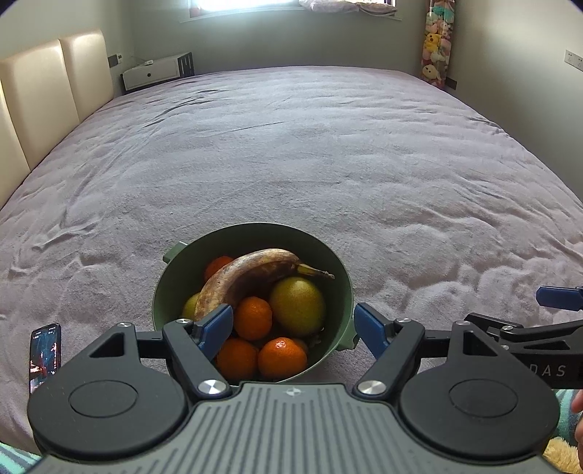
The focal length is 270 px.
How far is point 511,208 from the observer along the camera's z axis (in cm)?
44.0

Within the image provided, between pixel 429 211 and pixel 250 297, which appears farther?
pixel 429 211

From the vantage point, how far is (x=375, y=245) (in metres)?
0.388

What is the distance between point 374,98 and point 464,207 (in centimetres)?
65.0

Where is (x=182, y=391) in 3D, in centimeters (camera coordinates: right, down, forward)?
(-2.8, 3.7, 5.7)

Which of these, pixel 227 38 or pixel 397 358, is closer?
pixel 397 358

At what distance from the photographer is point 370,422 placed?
0.162 feet

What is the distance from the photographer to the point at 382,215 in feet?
1.409

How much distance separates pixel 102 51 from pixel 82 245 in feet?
5.076

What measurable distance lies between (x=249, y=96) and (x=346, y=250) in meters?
0.831

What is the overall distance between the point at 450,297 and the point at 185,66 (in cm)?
219.7

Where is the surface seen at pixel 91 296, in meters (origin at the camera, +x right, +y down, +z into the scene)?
(-0.304, 0.080, 0.322)

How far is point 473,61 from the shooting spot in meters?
1.497

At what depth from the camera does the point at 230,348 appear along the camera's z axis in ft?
0.797

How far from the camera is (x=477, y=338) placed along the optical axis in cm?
7.6

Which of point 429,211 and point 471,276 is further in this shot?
point 429,211

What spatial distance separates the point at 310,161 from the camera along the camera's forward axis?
553mm

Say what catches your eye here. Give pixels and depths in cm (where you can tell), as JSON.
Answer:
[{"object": "wide mauve bedspread", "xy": [292, 146], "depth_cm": 60.5}, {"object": "green bowl", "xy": [251, 237], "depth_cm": 32.4}, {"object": "cream headboard", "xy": [47, 95]}, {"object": "yellow-green pear", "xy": [297, 306], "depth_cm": 26.8}, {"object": "phone", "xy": [46, 356]}, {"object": "brown-spotted banana", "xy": [251, 277], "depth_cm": 26.8}]
